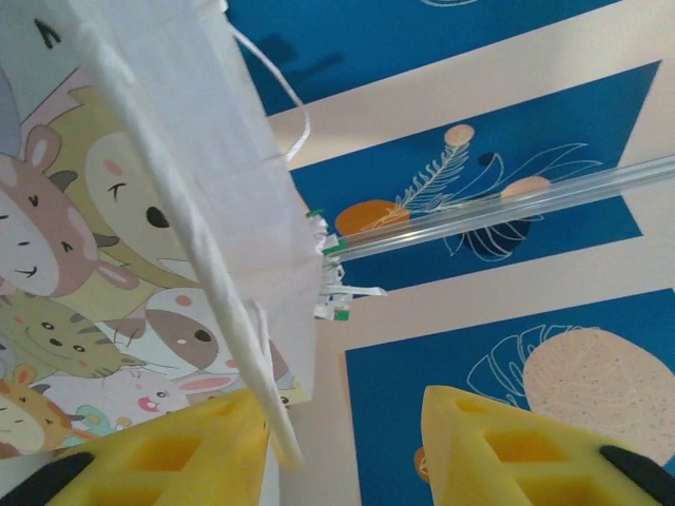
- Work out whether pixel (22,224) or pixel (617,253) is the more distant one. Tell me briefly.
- Looks like pixel (617,253).
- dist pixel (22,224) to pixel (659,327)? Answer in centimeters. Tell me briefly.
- Around 90cm.
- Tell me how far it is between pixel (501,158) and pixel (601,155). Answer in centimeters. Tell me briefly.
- ~21cm
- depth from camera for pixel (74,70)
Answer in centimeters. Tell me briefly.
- The camera is 10cm from pixel (74,70).
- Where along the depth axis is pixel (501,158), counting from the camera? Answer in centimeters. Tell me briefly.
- It's roughly 77cm from the lens.
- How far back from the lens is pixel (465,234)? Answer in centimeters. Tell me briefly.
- The camera is 90cm from pixel (465,234).
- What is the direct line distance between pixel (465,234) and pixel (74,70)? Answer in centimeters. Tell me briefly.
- ~87cm
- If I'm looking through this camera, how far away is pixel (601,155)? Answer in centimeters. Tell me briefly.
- The camera is 79cm from pixel (601,155).
